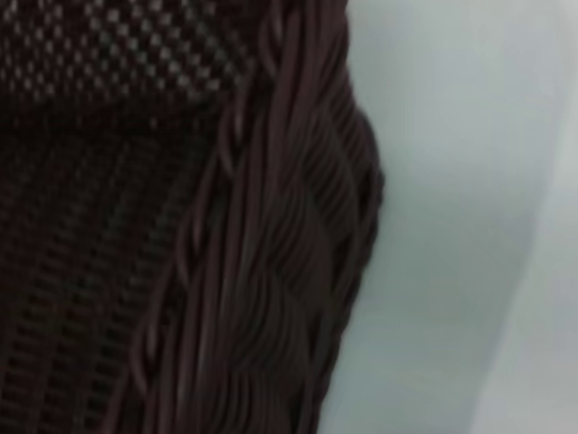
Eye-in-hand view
What distance separates the point at (x=468, y=212) from the camera, in inches? Round it. Don't use digits.
Twelve inches.
How far does the point at (x=468, y=401) lie from the point of view of this shot, in inches? Round it. Don't use digits.
Eleven inches.
What's the z-distance of the point at (x=529, y=151) from the camera, in inches? Round it. Don't use digits.
Twelve inches.
distance camera the point at (x=532, y=253)
Use inches. Round it. Don't use digits.
Eleven inches.
camera to the point at (x=445, y=169) distance pls
Use inches. Round it. Don't use digits.
Twelve inches.
Looking at this photo, what's the depth of the point at (x=375, y=50), in inches? Round it. Don't use digits.
Fourteen inches.
Is the point at (x=385, y=272) out past 7 inches from the camera? True or false?
True.
